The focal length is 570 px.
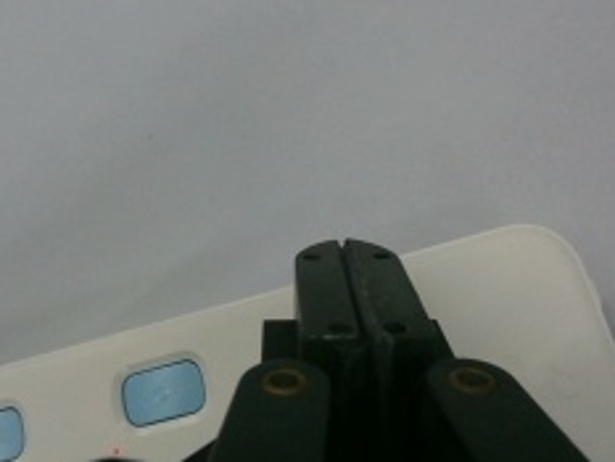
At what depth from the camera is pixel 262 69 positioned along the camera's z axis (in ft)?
0.57

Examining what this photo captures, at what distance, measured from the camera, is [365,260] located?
0.314 ft

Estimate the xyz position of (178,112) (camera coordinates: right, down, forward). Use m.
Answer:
(-0.039, -0.036, 0.173)

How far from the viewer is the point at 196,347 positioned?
0.402ft

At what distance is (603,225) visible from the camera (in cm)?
14.9

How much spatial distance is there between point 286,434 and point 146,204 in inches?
4.64

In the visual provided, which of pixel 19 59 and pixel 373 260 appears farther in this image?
pixel 19 59

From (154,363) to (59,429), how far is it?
2.5cm

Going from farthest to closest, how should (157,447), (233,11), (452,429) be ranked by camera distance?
(233,11) → (157,447) → (452,429)

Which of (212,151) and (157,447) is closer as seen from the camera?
(157,447)

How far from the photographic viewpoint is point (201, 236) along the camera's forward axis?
0.16 m

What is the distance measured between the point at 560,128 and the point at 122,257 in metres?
0.13

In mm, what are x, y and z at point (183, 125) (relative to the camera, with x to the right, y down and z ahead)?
(-37, -32, 172)

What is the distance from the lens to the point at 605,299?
14.3 cm

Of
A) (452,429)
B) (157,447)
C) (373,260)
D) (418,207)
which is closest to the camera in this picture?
(452,429)

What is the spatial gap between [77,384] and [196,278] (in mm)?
45

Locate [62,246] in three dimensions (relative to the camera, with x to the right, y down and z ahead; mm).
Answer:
(-72, 5, 165)

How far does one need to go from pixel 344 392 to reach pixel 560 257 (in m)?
0.07

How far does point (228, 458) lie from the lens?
0.187ft

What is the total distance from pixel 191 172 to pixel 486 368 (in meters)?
0.12

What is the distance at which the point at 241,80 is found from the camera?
17.4 cm

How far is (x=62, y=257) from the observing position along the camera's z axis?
6.46 inches

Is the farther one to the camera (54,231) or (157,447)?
(54,231)
